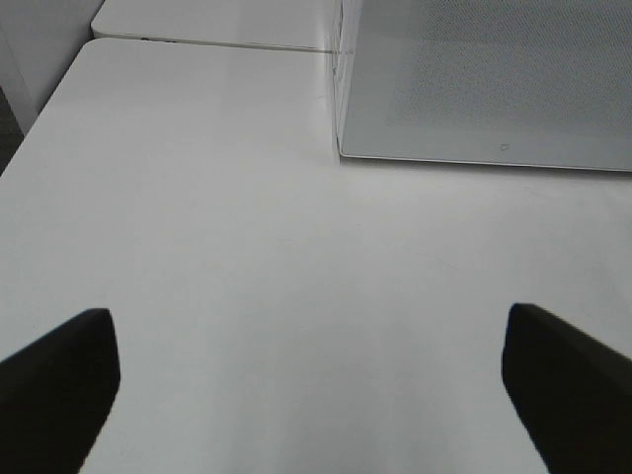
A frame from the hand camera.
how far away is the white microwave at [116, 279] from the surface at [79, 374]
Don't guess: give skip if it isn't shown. skip
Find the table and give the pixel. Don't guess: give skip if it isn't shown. [198, 148]
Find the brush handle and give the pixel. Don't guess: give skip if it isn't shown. skip
